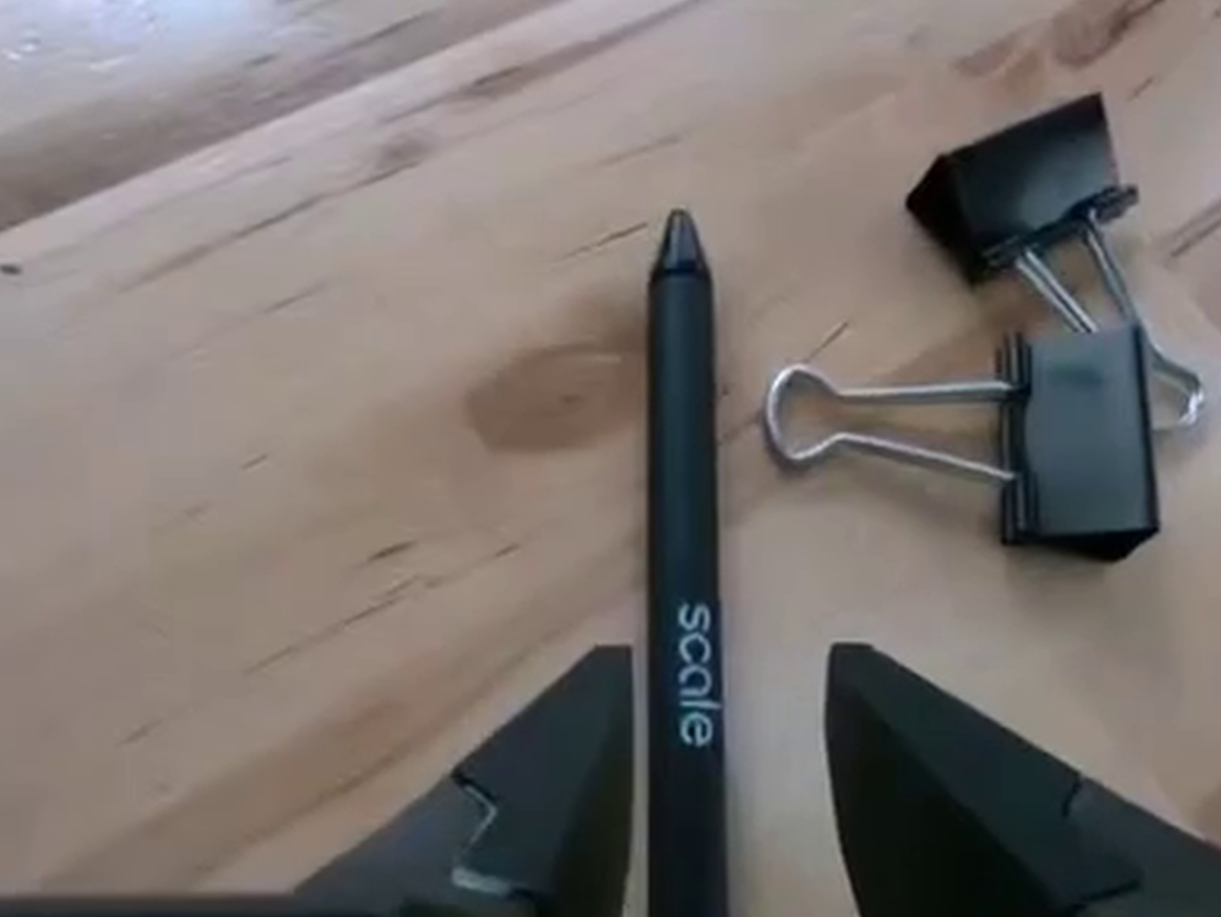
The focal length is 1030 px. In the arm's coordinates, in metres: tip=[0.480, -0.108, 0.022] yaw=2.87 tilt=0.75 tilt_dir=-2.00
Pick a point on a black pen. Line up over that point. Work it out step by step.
Black pen: pixel (684, 561)
Where the gripper would land: (706, 742)
Offset right in the picture ≈ -0.003 m
Offset up in the picture ≈ 0.025 m
Picture right, in the arm's axes = (cos(yaw), sin(yaw)) = (cos(2.87), sin(2.87)) = (-0.963, 0.268)
Picture up, in the arm's axes = (-sin(yaw), cos(yaw)) = (-0.268, -0.963)
Move = offset right × picture right + offset up × picture up = -0.003 × (-0.963, 0.268) + 0.025 × (-0.268, -0.963) = (-0.004, -0.025) m
Goal = tip + move = (0.480, -0.108) + (-0.004, -0.025) = (0.476, -0.133) m
Length of the move = √((-0.004)² + (-0.025)²) = 0.025 m
Lined up before moving (within 0.02 m)? 0.025 ≥ 0.02, so no
